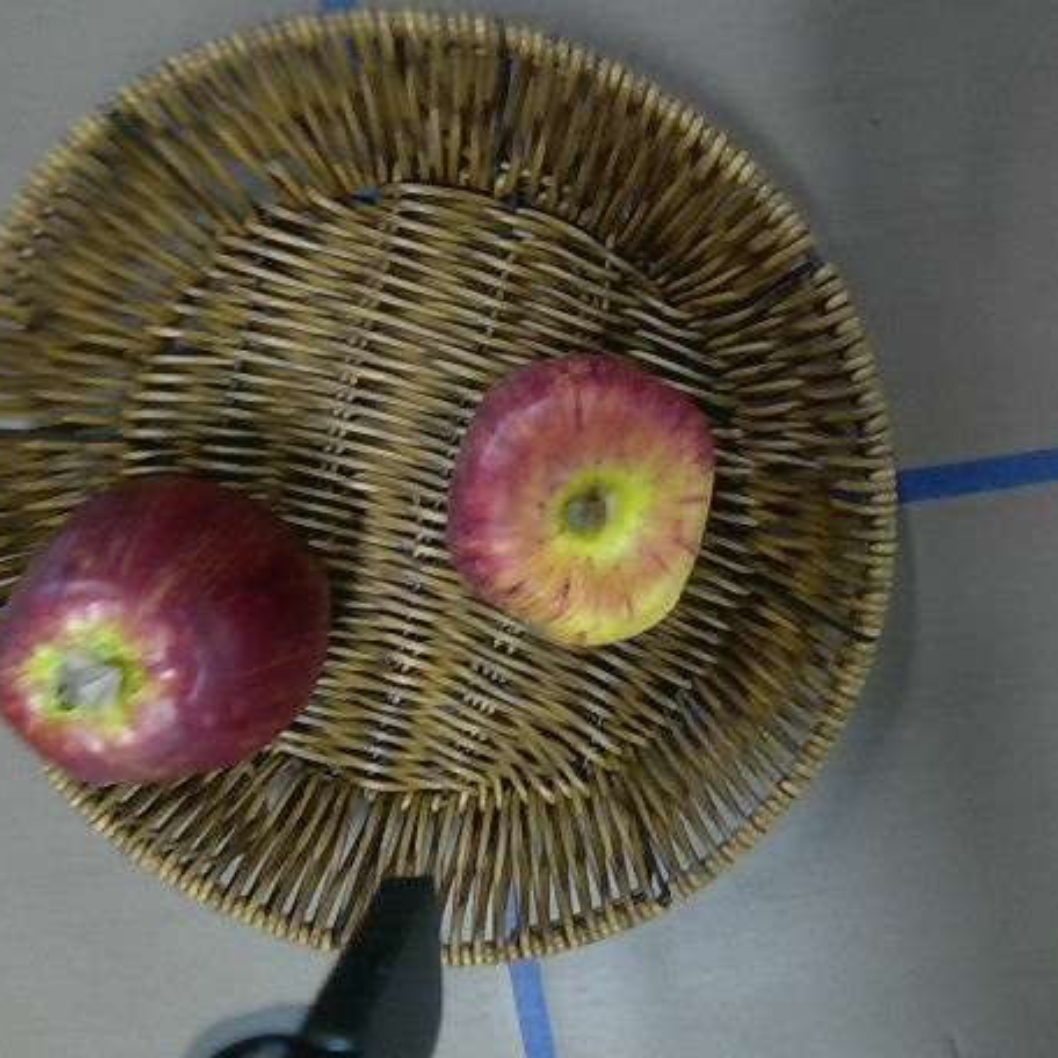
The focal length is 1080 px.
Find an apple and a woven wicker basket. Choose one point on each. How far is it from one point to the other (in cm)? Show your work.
Apple: at (161, 639), depth ≈ 26.3 cm
Woven wicker basket: at (274, 267), depth ≈ 30.2 cm
Offset in the image plane ≈ 10.2 cm
Depth offset = 30.2 - 26.3 = 3.9 cm
Total distance = √(offset in the image plane² + depth offset²) = √(10.2² + 3.9²) = 10.9 cm
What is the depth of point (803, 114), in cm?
29.8
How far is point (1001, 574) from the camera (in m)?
0.331
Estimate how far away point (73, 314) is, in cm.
29.5
